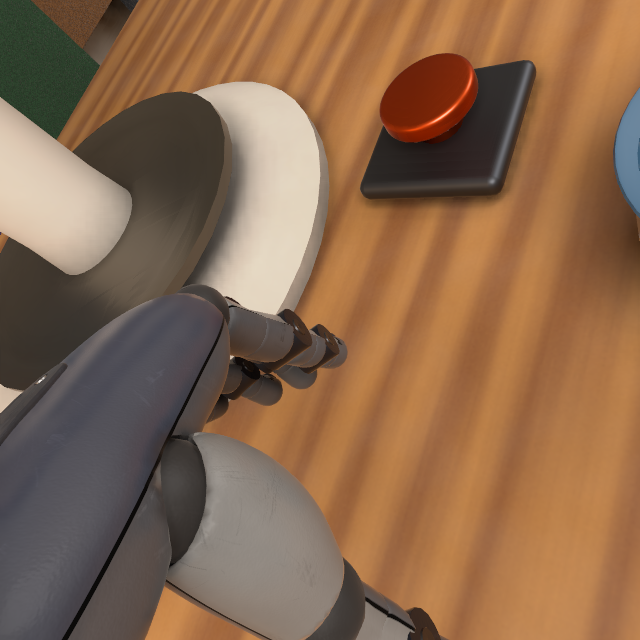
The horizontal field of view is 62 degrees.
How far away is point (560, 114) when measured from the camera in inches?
14.17

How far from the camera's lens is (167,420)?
0.10 metres

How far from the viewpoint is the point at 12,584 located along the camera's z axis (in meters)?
0.07

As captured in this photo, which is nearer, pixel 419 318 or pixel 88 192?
pixel 419 318

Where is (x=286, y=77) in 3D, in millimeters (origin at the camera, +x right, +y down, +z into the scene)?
(-35, -253, 560)

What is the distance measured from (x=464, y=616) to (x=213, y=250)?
12.38 inches

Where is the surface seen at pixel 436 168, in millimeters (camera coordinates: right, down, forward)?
(81, -105, 372)

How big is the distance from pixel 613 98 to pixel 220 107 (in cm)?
36.0

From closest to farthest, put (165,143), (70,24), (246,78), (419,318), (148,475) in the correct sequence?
(148,475) → (419,318) → (165,143) → (246,78) → (70,24)

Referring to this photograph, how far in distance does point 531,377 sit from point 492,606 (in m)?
0.12

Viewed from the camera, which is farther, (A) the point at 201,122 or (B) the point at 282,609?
(A) the point at 201,122

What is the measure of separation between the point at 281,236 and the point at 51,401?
1.095 ft

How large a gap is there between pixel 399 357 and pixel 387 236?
9.8cm

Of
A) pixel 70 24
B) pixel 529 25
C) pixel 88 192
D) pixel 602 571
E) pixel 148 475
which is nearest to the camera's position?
pixel 148 475

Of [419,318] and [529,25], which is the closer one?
[419,318]

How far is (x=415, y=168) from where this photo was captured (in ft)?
1.26

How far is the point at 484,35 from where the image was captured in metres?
0.43

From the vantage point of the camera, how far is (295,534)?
0.331 feet

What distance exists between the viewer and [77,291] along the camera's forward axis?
0.47 metres

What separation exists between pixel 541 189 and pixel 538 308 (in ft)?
0.28

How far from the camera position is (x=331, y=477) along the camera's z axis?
0.33 metres

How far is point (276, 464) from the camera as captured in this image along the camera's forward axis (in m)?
0.11

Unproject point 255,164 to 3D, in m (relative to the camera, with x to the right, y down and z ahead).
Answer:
(-0.056, -0.136, 0.468)
